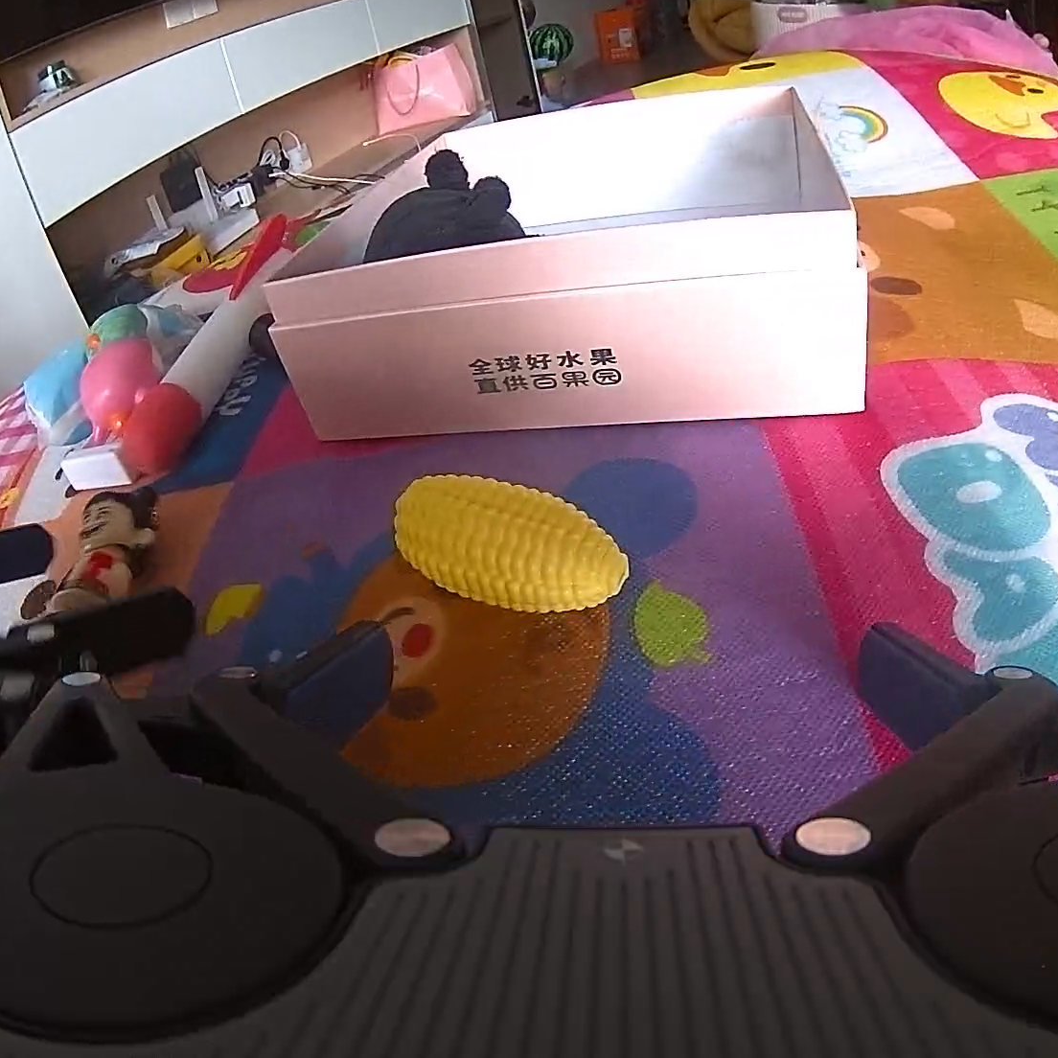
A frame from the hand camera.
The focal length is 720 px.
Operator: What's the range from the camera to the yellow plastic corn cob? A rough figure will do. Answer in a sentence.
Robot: From where the picture was taken, the yellow plastic corn cob is about 7 inches away.
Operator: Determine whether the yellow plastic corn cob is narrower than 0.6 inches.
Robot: No
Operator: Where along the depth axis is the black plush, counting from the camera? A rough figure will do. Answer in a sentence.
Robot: The z-distance from the camera to the black plush is 10 inches.
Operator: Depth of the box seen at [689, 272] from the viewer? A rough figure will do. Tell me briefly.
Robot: The box seen at [689, 272] sits 8 inches from the camera.
